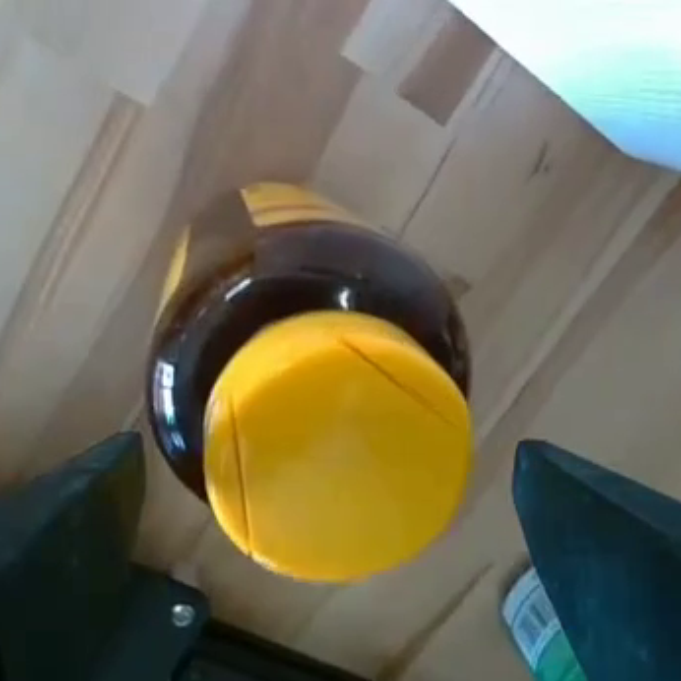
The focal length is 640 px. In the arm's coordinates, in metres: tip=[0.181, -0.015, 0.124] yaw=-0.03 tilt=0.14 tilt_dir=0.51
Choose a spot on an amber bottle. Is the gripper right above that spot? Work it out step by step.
Amber bottle: at (308, 426)
Going straight down, the gripper lands at: (340, 471)
Error right in the image ≈ -0.006 m
Error up in the image ≈ 0.011 m
Image right, in the arm's axes = (cos(yaw), sin(yaw)) = (cos(-0.03), sin(-0.03)) = (1.000, -0.030)
Image up, in the arm's axes = (-sin(yaw), cos(yaw)) = (0.030, 1.000)
Move = error right · image right + error up · image up = -0.006 · (1.000, -0.030) + 0.011 · (0.030, 1.000) = (-0.006, 0.011) m
Goal = tip + move = (0.181, -0.015) + (-0.006, 0.011) = (0.175, -0.004) m
Length of the move = √((-0.006)² + 0.011²) = 0.013 m
Lined up (within 0.02 m)? 0.013 < 0.02, so yes
